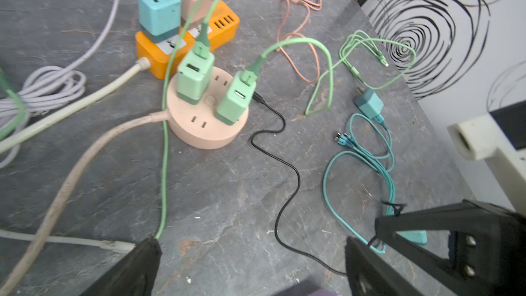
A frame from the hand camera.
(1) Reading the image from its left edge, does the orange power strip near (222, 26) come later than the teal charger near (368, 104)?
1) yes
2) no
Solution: 2)
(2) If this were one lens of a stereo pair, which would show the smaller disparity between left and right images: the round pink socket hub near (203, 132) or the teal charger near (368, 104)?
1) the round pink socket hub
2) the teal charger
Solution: 2)
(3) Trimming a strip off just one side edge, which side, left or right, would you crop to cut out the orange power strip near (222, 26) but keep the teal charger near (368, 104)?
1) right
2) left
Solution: 2)
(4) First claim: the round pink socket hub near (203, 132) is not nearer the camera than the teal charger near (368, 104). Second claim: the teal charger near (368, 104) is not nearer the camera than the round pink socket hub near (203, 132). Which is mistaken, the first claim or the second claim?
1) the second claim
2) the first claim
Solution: 2)
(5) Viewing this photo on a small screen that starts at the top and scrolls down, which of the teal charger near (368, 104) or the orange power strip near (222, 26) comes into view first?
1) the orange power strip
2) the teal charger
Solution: 1)
